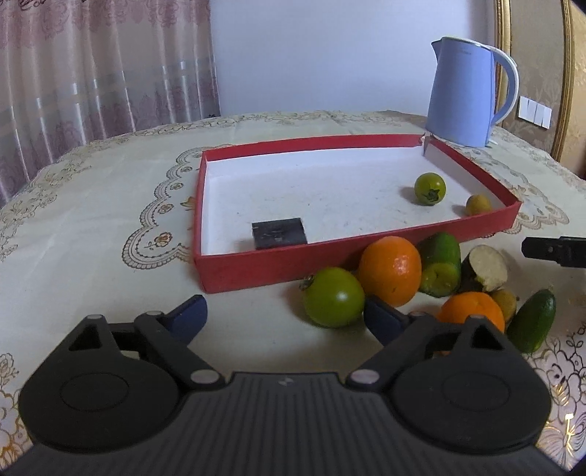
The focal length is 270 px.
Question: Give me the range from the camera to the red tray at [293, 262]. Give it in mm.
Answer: 168 mm

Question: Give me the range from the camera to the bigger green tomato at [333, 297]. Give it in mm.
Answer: 139 mm

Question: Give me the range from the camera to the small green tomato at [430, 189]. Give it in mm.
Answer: 240 mm

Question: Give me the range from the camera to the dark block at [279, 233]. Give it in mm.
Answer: 171 mm

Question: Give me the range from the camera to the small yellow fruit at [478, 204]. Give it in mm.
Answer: 219 mm

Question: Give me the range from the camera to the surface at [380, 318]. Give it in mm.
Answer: 121 mm

